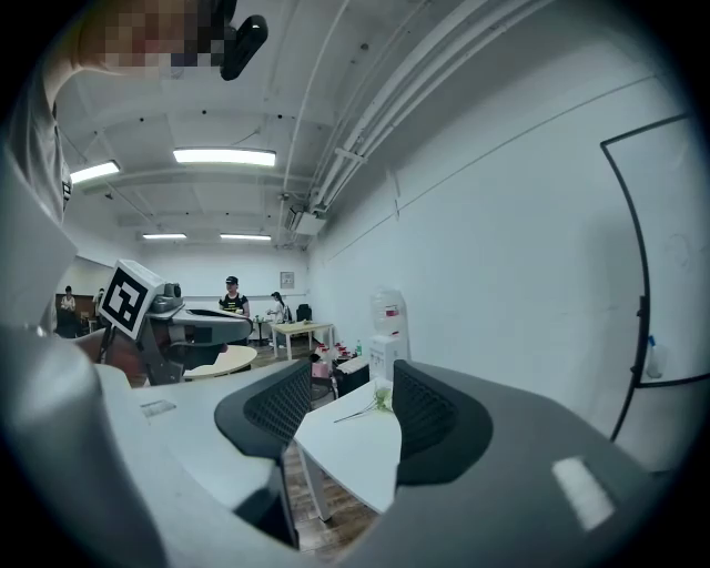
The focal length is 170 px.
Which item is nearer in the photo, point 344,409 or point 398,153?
point 344,409

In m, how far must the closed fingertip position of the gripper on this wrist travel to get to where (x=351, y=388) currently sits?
1.84

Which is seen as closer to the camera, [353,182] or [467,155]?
[467,155]

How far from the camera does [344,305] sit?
9.314ft

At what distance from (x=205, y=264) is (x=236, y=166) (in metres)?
3.11

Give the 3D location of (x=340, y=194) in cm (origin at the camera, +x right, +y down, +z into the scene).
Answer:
(-27.5, -162.4, 297.6)

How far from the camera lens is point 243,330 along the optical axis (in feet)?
0.62

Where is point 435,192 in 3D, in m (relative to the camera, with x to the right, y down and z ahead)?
(0.674, -0.735, 1.233)

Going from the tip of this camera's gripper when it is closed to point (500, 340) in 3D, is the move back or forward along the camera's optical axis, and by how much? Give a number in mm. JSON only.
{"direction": "forward", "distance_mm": 700}

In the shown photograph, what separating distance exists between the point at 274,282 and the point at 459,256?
4.76 meters

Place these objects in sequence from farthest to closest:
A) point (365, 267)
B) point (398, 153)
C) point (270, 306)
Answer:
point (270, 306), point (365, 267), point (398, 153)

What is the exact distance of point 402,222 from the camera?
161.1 centimetres

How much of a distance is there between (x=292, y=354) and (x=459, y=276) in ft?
11.43

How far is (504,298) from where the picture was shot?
80.9 cm

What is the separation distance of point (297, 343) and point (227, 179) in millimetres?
3953

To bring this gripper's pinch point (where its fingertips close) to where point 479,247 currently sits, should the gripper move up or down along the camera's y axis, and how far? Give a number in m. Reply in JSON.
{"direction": "up", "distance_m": 0.266}

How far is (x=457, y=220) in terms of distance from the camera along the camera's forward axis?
1.08m

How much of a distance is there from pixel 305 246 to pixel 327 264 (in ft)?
6.60

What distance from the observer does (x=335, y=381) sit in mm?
1728

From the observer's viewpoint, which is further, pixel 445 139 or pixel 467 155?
pixel 445 139

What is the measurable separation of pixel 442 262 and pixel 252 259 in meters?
4.83

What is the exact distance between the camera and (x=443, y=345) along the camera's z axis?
3.917ft

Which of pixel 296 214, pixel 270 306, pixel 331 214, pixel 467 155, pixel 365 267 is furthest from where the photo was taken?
pixel 270 306

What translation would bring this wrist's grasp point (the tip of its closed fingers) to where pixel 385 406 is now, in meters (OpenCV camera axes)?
(0.134, 0.465, 0.484)

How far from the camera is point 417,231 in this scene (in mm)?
1433

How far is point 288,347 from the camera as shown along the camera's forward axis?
2.59m

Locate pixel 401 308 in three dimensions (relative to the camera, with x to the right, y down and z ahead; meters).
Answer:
(0.446, 0.275, 1.571)
